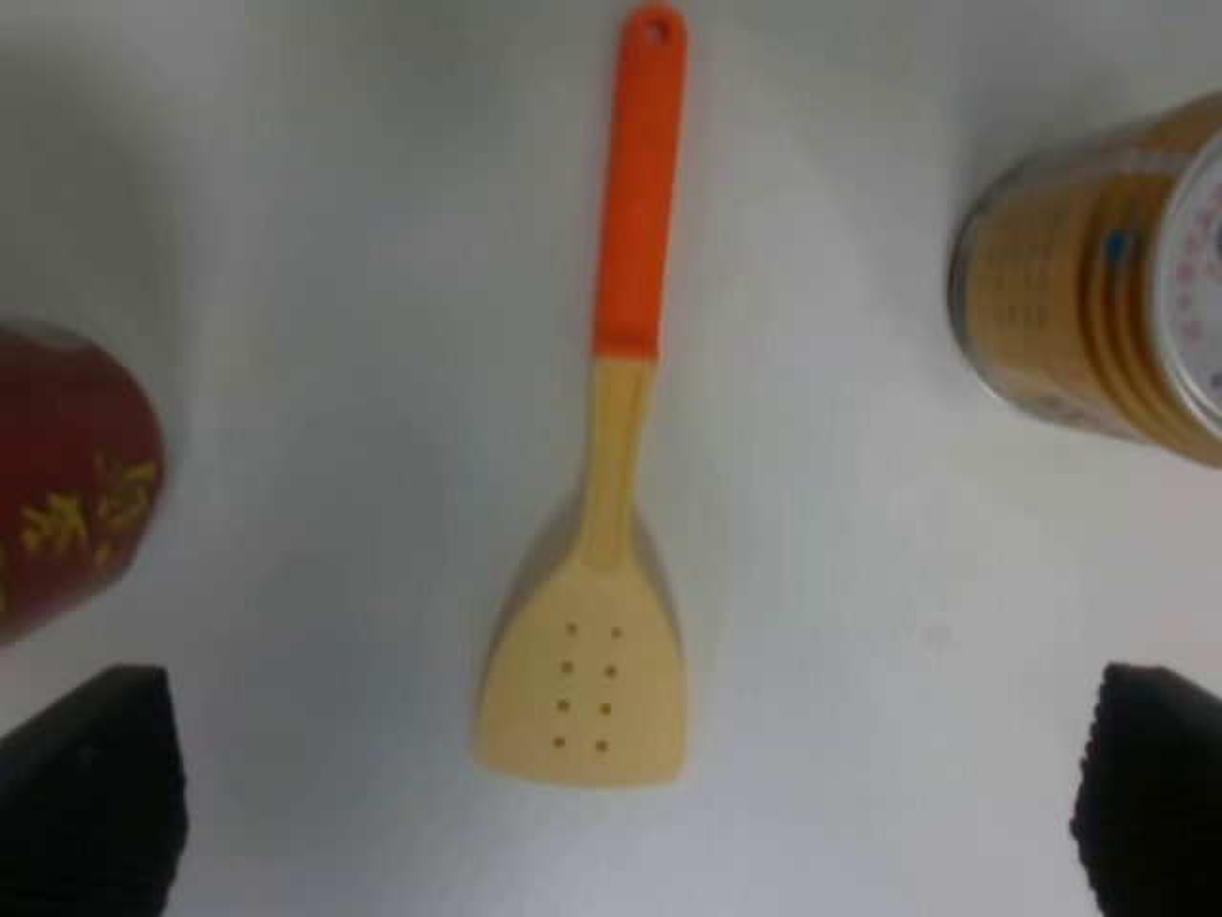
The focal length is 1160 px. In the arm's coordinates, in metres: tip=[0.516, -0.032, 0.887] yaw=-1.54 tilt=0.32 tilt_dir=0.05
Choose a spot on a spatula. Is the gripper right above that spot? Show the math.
Spatula: at (615, 480)
Going straight down, the gripper lands at: (608, 556)
Offset right in the picture ≈ 0.002 m
Offset up in the picture ≈ 0.017 m
Picture right, in the arm's axes = (cos(yaw), sin(yaw)) = (cos(-1.54), sin(-1.54)) = (0.031, -1.000)
Picture up, in the arm's axes = (-sin(yaw), cos(yaw)) = (1.000, 0.031)
Move = offset right × picture right + offset up × picture up = 0.002 × (0.031, -1.000) + 0.017 × (1.000, 0.031) = (0.017, -0.001) m
New position = tip + move = (0.516, -0.032) + (0.017, -0.001) = (0.533, -0.033) m
Length of the move = √(0.017² + (-0.001)²) = 0.017 m
Lined up (within 0.02 m)? 0.017 < 0.02, so yes
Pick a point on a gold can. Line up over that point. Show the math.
Gold can: at (1116, 287)
Going straight down, the gripper lands at: (608, 556)
Offset right in the picture ≈ 0.076 m
Offset up in the picture ≈ 0.053 m
Picture right, in the arm's axes = (cos(yaw), sin(yaw)) = (cos(-1.54), sin(-1.54)) = (0.031, -1.000)
Picture up, in the arm's axes = (-sin(yaw), cos(yaw)) = (1.000, 0.031)
Move = offset right × picture right + offset up × picture up = 0.076 × (0.031, -1.000) + 0.053 × (1.000, 0.031) = (0.055, -0.074) m
New position = tip + move = (0.516, -0.032) + (0.055, -0.074) = (0.571, -0.106) m
Length of the move = √(0.055² + (-0.074)²) = 0.092 m
Lined up already (within 0.02 m)? 0.092 ≥ 0.02, so no
